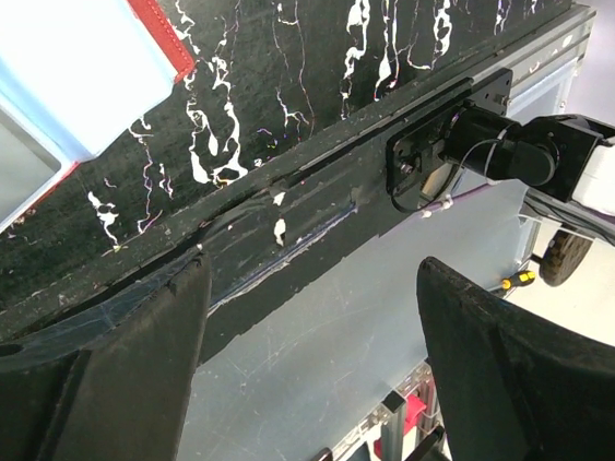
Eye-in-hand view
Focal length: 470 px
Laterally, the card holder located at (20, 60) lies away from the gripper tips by 12.9 cm left.
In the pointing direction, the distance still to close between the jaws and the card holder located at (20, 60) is 9.9 cm.
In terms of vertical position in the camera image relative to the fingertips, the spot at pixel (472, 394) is further down.
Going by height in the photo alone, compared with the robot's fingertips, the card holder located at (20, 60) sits higher.
